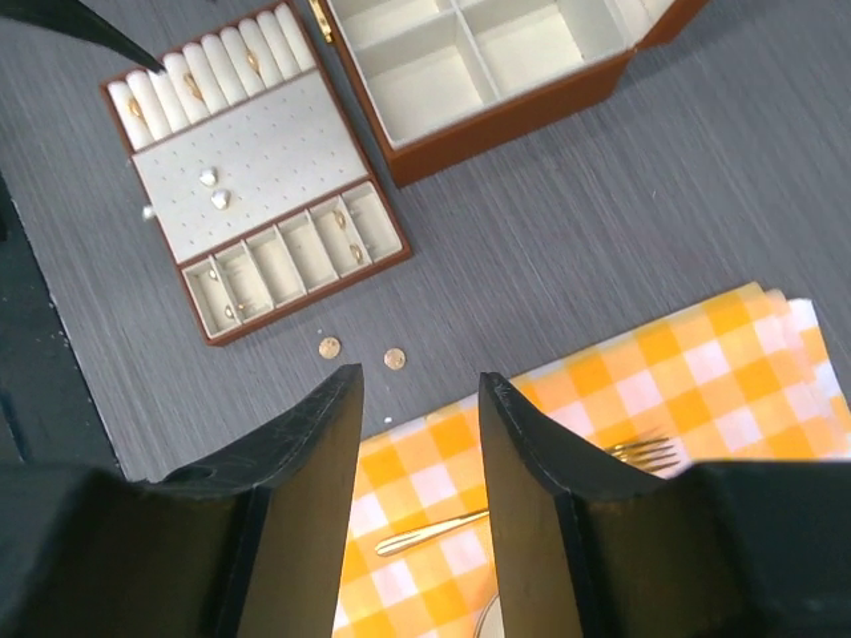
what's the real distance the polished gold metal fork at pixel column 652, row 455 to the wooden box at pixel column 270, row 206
around 31.5 centimeters
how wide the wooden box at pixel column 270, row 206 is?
around 15.2 centimeters
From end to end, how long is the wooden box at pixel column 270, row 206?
around 21.3 centimeters
